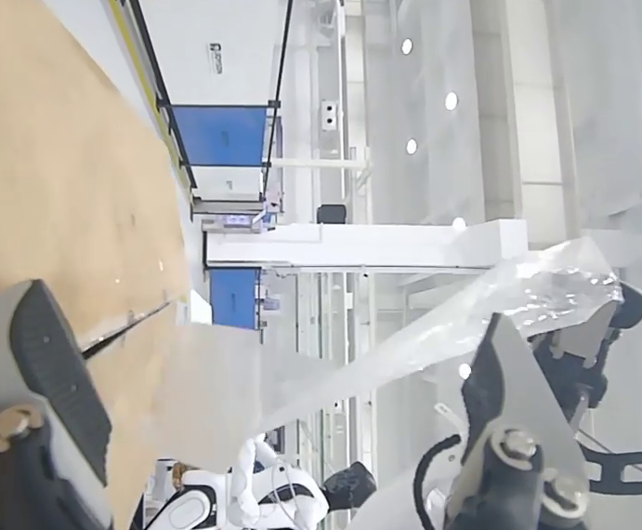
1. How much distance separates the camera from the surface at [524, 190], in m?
5.431
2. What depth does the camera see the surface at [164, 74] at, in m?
3.500
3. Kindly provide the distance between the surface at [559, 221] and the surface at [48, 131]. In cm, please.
609.4
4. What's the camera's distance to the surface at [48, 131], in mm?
133
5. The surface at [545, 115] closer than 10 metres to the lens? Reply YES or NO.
YES
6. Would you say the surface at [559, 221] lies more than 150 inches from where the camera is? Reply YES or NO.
YES
